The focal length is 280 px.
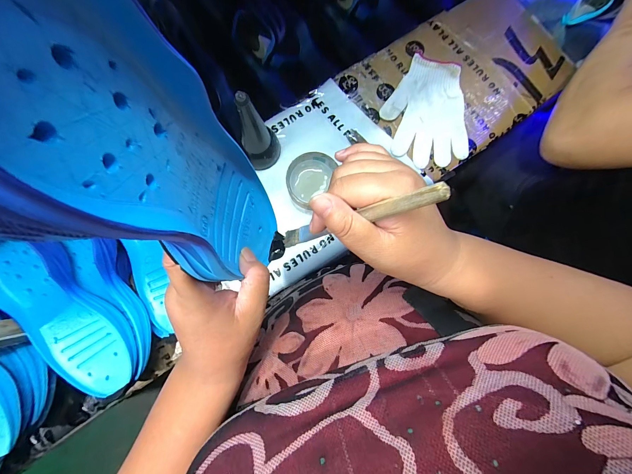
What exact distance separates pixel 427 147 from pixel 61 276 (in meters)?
0.560

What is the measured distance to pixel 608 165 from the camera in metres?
0.337

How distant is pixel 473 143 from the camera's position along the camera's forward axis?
477mm

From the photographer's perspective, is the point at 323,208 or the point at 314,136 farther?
the point at 314,136

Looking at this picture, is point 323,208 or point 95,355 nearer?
point 323,208

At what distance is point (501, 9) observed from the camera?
0.518 meters

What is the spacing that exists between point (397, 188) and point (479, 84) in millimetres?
458

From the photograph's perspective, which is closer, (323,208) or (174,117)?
(174,117)

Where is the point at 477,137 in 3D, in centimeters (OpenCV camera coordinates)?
(28.2, -17.3, 47.9)

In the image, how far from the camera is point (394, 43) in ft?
1.641

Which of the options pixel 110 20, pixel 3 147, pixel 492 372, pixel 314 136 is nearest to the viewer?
pixel 3 147

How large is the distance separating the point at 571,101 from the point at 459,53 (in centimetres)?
21.4

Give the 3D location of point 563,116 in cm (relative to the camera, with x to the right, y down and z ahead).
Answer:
(33.6, -16.3, 37.3)

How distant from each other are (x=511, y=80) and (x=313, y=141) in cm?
37.4

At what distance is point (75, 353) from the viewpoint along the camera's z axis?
366 mm

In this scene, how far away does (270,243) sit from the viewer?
0.273m

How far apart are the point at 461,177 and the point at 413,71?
311 mm

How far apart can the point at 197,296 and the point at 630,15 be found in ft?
2.045

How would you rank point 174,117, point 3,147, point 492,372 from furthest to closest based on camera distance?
point 492,372, point 174,117, point 3,147

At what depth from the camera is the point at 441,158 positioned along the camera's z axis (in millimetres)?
466

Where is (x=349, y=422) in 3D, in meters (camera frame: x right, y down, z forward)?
(0.019, 0.103, 0.153)

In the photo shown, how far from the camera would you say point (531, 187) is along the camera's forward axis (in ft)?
1.903

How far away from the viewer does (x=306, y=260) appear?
435 mm
